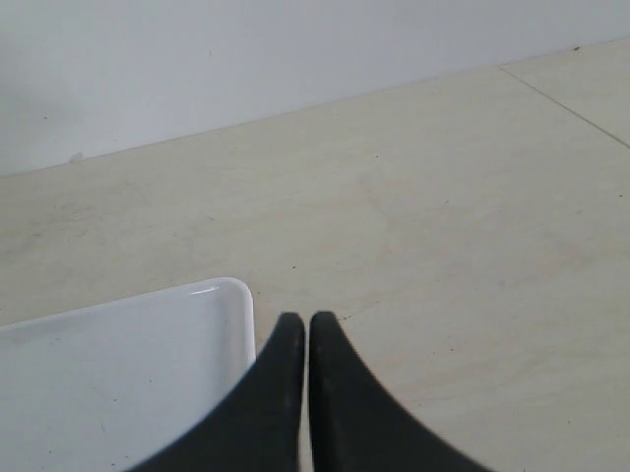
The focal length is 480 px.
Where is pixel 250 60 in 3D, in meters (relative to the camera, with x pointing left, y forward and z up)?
(0.078, 0.605, 0.193)

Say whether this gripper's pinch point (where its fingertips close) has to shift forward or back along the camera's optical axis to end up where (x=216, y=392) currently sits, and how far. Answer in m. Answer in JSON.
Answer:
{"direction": "forward", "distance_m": 0.192}

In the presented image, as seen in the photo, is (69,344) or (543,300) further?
(69,344)

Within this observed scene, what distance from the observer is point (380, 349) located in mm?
318

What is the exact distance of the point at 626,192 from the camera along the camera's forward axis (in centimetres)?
40.1

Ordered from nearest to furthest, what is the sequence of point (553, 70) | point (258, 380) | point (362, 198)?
point (258, 380)
point (362, 198)
point (553, 70)

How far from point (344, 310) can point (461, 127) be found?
28.9 cm

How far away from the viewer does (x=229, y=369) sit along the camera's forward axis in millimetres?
326

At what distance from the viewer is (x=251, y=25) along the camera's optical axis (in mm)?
579

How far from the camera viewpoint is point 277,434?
68mm

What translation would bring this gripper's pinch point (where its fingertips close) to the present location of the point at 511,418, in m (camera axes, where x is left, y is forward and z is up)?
(-0.108, 0.146, -0.078)

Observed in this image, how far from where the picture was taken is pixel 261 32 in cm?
58.7

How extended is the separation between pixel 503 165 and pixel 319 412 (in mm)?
430

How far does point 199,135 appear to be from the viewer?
65.2cm

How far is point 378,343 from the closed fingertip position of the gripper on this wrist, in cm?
21.3

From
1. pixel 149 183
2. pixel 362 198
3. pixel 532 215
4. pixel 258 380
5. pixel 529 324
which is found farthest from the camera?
pixel 149 183

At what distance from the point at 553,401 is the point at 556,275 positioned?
0.102 metres

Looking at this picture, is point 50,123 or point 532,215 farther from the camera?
point 50,123

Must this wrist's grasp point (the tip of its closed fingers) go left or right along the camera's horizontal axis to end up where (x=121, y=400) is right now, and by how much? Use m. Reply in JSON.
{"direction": "left", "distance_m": 0.125}

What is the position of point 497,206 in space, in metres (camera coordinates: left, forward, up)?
(-0.157, 0.415, 0.007)

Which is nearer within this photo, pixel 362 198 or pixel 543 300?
pixel 543 300

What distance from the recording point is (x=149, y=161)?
0.614 metres

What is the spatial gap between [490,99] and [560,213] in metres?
0.234

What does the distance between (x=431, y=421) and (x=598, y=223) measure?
0.705 ft

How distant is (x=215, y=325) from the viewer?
0.361m

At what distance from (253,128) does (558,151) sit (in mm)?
362

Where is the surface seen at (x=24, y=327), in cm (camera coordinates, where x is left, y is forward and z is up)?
(23.1, 39.1, -9.0)
